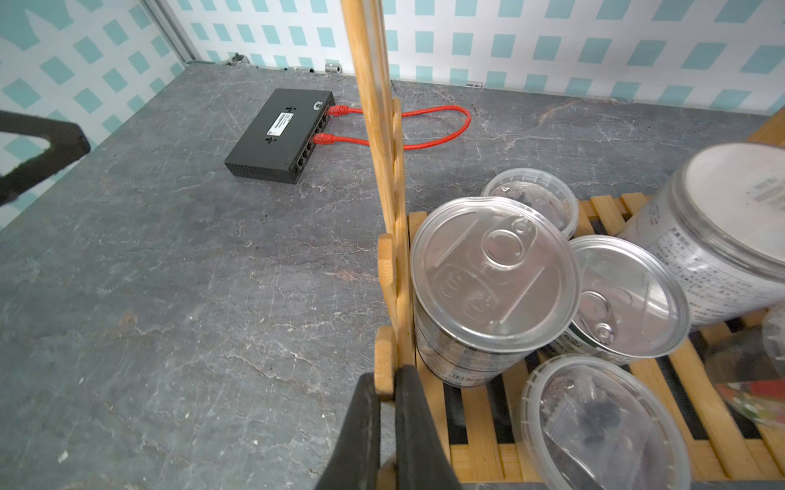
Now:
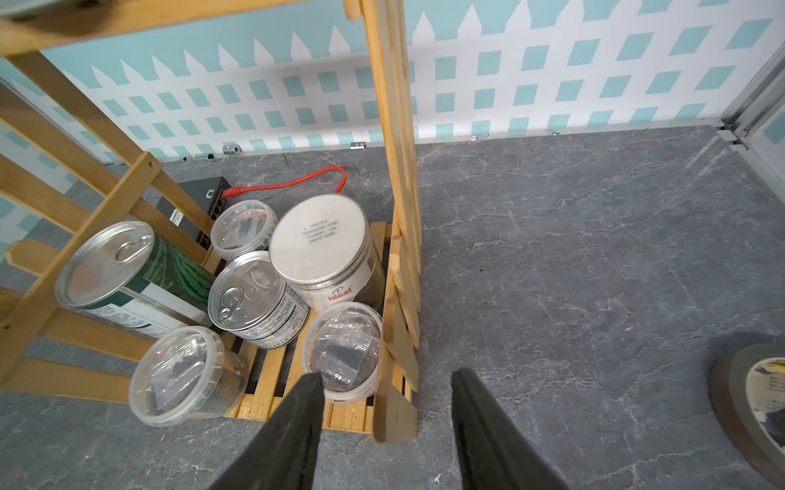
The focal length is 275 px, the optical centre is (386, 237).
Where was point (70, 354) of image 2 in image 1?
[176, 227]
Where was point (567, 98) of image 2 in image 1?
[756, 70]
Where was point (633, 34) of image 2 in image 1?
out of view
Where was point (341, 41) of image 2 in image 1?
out of view
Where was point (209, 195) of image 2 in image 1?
[316, 107]
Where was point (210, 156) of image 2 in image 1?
[311, 70]
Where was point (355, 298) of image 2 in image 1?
hidden
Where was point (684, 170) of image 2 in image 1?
out of view
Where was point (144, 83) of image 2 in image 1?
out of view
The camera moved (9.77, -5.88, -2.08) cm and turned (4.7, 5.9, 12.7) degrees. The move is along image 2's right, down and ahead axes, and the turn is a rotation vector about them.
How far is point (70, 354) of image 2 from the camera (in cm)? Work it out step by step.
Match in image 1: (176, 227)
Lens distortion: small
Without the rotation = (176, 227) rotated by (-4.7, -5.9, -12.7) degrees = (131, 304)
Disparity in x = 131 - 70 = 61 px
Pixels from centre = 131 - 386 = -255 px
Depth = (focal length × move right - pixels from centre × move ahead) / disparity = (275 × 9.77 - (-255) × (-2.08)) / 61 = (2686.75 - 530.4) / 61 = 2156.35 / 61 = 35.4 cm
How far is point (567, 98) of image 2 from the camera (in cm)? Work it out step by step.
Match in image 1: (756, 70)
Lens distortion: small, but non-square pixels can throw off triangulation
Depth by eye ≈ 43.0 cm
